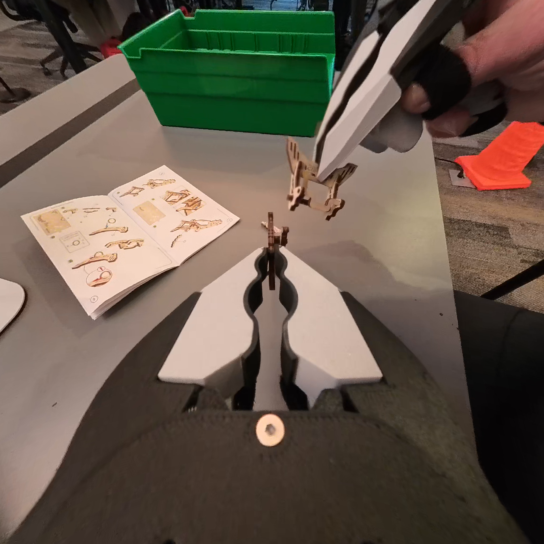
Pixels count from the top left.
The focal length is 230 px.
The point at 222,123: how much farther than the point at 96,370? Report lengths in mm.
Answer: 186
From the camera's point of view, which is nearer: the point at 54,542 or the point at 428,308?
Answer: point at 54,542
Need depth of the point at 280,100 from the camera. Report lengths in mm.
Answer: 326
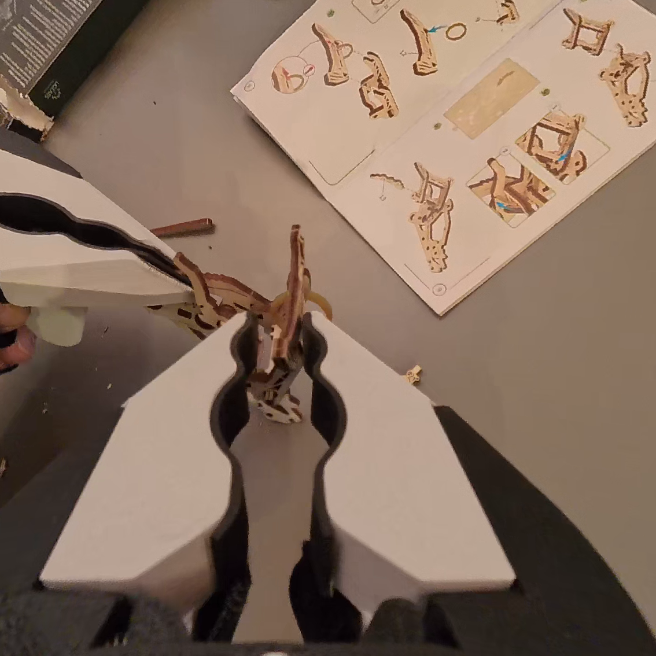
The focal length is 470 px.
The point at 276,95: how much farther than the point at 430,639? Report lengths in mm.
Answer: 201
From the camera's point of view, which is nearer: the point at 310,22 or the point at 634,405?
Answer: point at 634,405
Need depth of the booklet seen at 489,76 from the camera. Report lengths in mm.
Answer: 254
